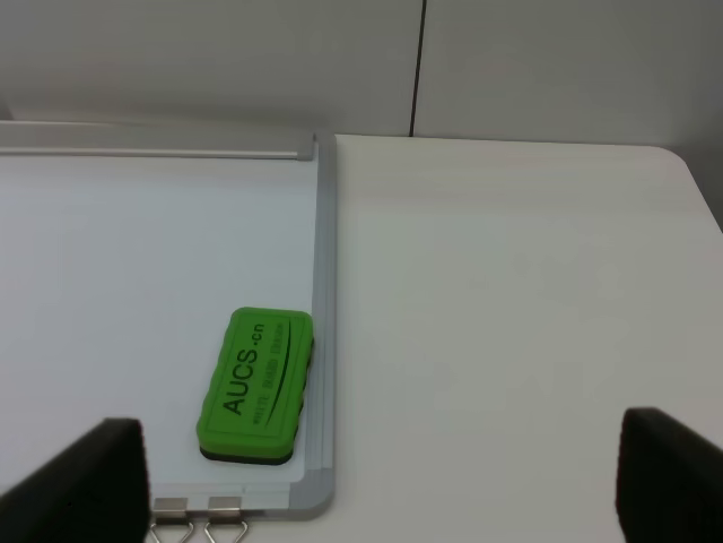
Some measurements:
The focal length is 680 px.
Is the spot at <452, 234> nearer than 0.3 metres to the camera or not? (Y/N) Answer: N.
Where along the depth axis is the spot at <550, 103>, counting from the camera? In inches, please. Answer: Approximately 26.1 inches.
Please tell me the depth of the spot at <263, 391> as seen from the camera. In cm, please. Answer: Approximately 42.8 centimetres.
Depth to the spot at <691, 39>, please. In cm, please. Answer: Approximately 61.2 centimetres.
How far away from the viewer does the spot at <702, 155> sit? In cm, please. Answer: Approximately 69.3 centimetres.
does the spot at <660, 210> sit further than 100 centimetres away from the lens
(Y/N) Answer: N.
